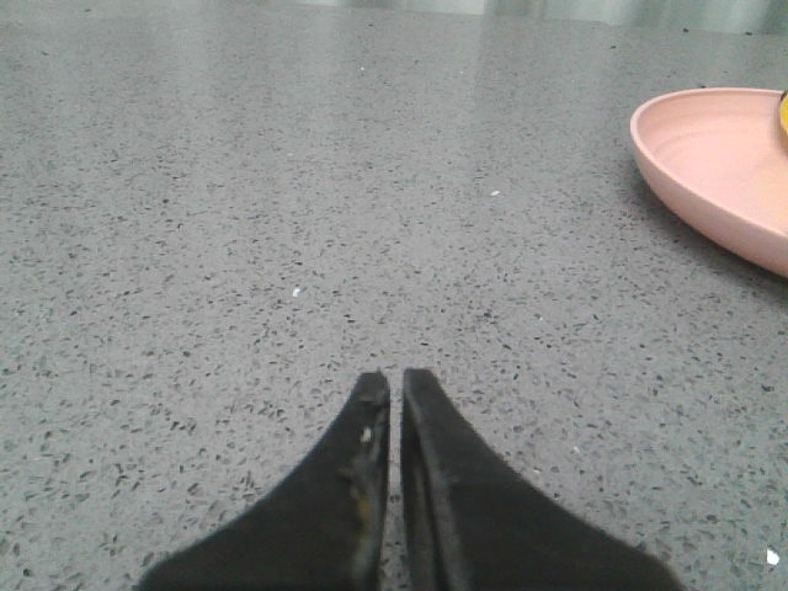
Find the pink plate. Give the pixel, then the depth in centimeters. (720, 166), 32 cm
